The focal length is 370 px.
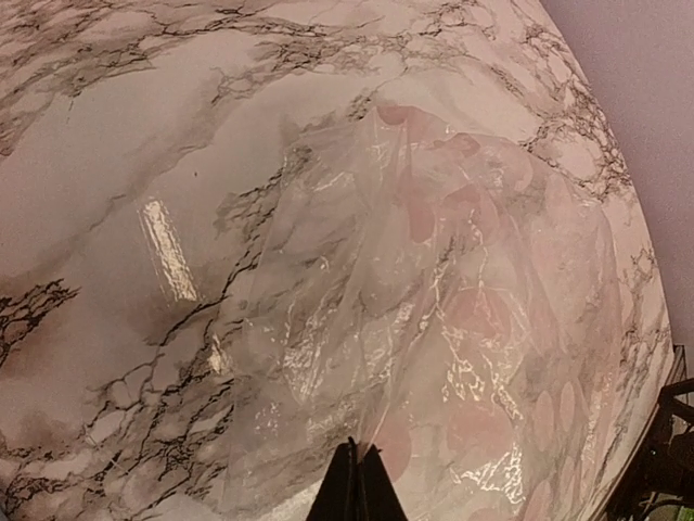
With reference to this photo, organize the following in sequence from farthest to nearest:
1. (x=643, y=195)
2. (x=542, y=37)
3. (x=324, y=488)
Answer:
(x=643, y=195), (x=542, y=37), (x=324, y=488)

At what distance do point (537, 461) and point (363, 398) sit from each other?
165mm

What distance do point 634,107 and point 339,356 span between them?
48.9 cm

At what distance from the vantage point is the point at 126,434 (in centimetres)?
12.8

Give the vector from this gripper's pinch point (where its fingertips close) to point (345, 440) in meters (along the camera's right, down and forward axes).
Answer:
(-0.005, 0.034, 0.078)

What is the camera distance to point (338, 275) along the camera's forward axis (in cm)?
18.3

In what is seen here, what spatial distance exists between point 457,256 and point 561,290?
11.6 cm

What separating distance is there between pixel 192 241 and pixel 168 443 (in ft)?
0.30

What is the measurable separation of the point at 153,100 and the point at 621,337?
439 mm

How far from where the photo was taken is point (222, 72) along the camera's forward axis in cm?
17.1

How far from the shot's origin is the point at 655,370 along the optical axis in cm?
35.0

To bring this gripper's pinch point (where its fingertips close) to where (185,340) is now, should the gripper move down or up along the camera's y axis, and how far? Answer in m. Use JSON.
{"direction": "up", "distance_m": 0.021}

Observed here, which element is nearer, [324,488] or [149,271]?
[324,488]

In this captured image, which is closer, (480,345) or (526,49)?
(480,345)

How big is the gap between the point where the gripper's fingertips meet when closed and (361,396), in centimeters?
8.6

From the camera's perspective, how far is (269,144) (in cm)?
17.7

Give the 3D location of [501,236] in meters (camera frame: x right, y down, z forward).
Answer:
(0.101, -0.022, 0.237)

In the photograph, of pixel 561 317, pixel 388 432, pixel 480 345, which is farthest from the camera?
pixel 561 317

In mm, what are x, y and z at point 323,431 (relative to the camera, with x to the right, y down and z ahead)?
(-15, 80, 167)

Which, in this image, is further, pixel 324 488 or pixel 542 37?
pixel 542 37

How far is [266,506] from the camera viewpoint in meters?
0.15

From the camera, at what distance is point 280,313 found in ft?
0.55

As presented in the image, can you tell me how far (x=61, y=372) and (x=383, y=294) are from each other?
16.3 centimetres

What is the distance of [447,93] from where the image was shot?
0.782 ft

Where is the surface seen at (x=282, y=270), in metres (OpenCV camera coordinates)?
(-0.034, 0.001, 0.171)

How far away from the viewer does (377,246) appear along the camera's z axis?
0.20 metres

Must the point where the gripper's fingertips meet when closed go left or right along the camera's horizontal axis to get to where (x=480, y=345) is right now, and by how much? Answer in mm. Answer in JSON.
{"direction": "right", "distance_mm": 78}
